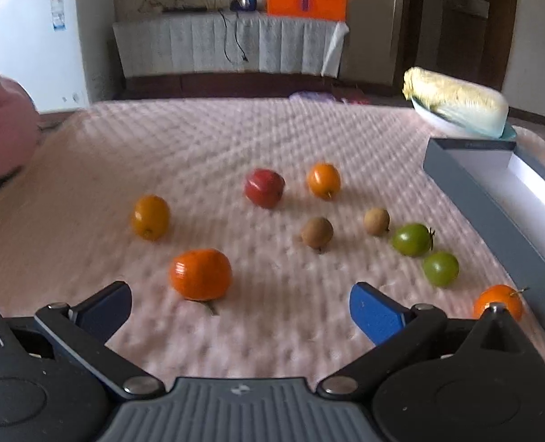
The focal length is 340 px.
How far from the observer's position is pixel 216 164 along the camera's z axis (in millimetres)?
360

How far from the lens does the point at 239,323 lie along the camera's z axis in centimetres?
20.9

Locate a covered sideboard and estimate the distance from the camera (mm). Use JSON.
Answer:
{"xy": [229, 42], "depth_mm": 1544}

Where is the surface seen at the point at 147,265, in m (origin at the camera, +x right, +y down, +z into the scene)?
(-0.094, 0.035, 0.240)

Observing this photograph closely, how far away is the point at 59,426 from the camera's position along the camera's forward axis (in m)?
0.041

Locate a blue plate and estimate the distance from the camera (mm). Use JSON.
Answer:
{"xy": [434, 121], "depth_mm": 459}

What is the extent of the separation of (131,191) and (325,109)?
0.335m

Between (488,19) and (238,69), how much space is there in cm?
223.2

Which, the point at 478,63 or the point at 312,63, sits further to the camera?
the point at 478,63

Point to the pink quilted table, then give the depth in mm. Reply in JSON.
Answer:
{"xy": [197, 141], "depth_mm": 403}

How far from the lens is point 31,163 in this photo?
32.9 cm

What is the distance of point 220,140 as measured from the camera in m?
0.409

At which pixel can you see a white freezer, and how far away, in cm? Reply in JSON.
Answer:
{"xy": [22, 33], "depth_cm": 115.1}

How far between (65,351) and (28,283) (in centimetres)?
19.4

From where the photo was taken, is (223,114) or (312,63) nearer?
(223,114)

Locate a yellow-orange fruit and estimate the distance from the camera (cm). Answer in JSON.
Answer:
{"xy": [150, 217], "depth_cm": 25.0}

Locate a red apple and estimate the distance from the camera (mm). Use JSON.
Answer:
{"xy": [264, 188], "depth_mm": 292}

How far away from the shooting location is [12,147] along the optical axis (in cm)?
28.2

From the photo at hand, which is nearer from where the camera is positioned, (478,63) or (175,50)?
(175,50)

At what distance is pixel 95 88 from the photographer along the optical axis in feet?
5.018

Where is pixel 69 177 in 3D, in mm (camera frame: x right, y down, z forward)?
(-225, -47, 323)

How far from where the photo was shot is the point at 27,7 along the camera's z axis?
107.0cm

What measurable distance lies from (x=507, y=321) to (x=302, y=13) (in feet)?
5.848
